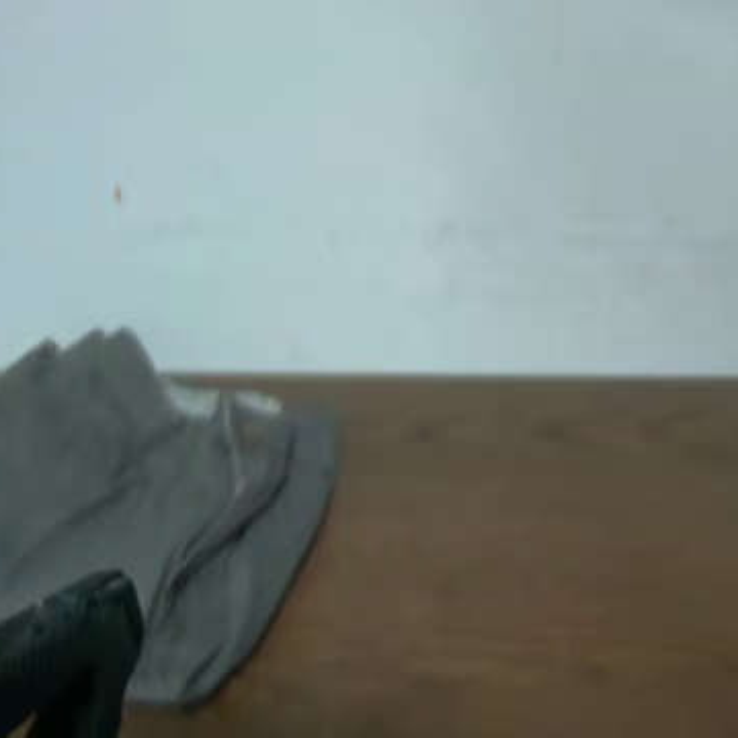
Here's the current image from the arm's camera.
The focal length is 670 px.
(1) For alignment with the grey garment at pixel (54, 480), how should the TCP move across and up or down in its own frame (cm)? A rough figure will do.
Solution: 24 to the left; 17 down
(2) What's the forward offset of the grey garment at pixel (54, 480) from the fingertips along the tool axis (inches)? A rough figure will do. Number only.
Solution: 10
